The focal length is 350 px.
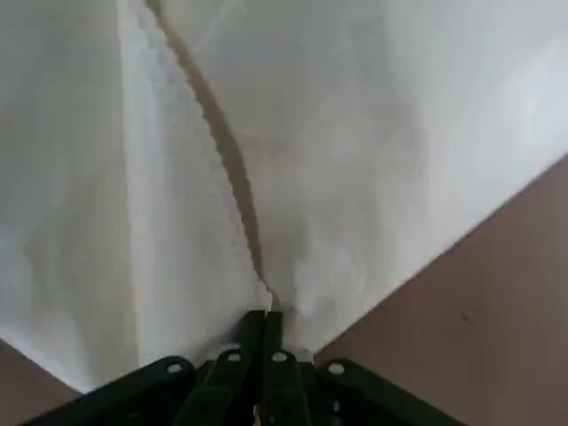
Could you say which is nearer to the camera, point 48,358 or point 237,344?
point 237,344

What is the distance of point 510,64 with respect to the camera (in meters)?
0.189

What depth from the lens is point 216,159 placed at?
17.8 centimetres

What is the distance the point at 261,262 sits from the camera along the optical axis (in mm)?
191

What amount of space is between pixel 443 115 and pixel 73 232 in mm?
211

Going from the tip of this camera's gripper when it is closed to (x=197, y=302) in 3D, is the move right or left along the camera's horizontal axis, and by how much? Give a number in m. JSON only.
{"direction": "left", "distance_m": 0.038}

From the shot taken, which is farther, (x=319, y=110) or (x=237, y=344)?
(x=319, y=110)

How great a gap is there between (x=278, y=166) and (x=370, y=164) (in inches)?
2.08

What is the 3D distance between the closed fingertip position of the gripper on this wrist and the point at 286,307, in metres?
0.036

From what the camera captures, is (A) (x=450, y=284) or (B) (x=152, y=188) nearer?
(B) (x=152, y=188)

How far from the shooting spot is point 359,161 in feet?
0.633

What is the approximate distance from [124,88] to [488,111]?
0.200 meters

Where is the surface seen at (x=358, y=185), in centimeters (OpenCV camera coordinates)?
(4.2, -1.9, 19.6)

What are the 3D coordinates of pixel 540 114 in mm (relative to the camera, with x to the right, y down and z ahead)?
(149, -60, 198)

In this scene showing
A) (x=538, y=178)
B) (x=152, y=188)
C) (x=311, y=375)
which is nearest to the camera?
(x=311, y=375)

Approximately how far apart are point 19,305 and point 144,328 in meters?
0.064

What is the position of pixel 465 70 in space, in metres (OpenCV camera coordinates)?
(0.100, -0.082, 0.189)

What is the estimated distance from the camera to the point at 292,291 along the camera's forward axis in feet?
0.629

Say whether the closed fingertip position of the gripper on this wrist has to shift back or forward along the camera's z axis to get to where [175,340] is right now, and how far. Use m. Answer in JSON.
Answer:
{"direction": "forward", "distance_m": 0.025}

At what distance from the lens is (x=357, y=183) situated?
19.5 cm

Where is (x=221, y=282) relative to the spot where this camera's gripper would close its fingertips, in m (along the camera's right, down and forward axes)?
(-0.026, -0.016, 0.026)

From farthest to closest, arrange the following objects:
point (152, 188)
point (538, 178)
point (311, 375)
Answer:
point (538, 178)
point (152, 188)
point (311, 375)

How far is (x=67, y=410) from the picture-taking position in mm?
85

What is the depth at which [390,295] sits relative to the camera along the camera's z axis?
0.737 feet

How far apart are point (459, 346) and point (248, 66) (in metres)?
0.245

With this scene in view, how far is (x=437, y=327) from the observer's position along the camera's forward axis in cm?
24.3

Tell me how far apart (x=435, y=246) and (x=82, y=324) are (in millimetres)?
215
